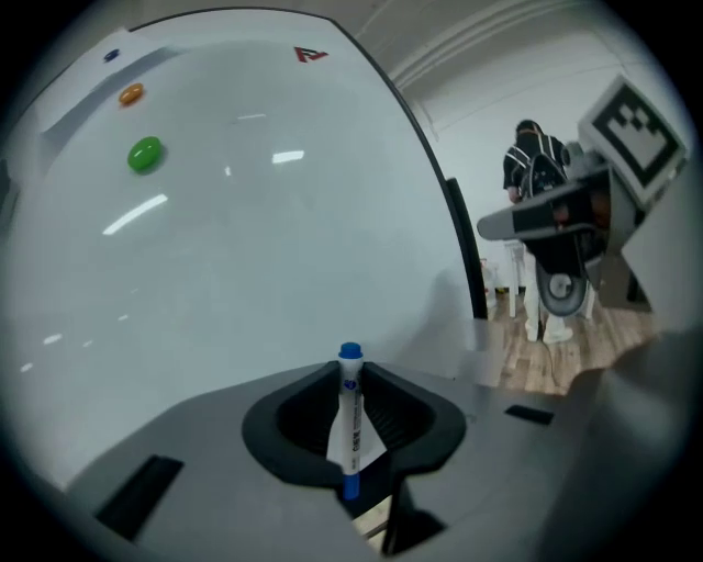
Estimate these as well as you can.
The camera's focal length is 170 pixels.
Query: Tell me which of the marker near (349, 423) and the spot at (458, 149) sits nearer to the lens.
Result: Of the two, the marker near (349, 423) and the spot at (458, 149), the one nearest the camera is the marker near (349, 423).
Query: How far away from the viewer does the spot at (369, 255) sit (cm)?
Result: The z-distance from the camera to the spot at (369, 255) is 15.3 cm.
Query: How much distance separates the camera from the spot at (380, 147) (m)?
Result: The estimated depth of the spot at (380, 147) from the camera is 0.165 m.
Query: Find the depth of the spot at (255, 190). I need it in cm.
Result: The spot at (255, 190) is at a depth of 10.6 cm.
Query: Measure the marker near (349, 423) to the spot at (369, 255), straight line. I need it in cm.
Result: The estimated distance from the spot at (369, 255) to the marker near (349, 423) is 14.2 cm.
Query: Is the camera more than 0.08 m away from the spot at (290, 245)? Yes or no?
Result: Yes
